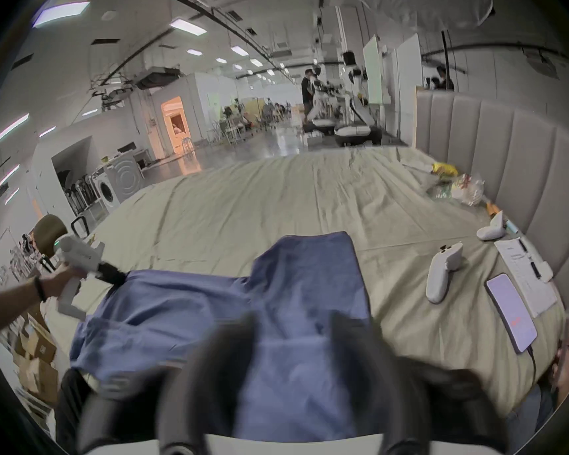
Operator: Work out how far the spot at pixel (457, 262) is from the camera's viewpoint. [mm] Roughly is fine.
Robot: Approx. 240mm.
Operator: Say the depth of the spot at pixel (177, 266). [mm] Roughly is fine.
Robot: Approx. 396mm.
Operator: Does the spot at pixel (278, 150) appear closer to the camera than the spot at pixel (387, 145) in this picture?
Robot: No.
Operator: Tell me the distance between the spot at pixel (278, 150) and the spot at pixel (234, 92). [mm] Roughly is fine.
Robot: Approx. 4857mm.
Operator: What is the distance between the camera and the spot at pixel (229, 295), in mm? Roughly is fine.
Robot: Approx. 301mm.
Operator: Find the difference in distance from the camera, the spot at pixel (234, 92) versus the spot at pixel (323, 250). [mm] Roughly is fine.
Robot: Approx. 5489mm.
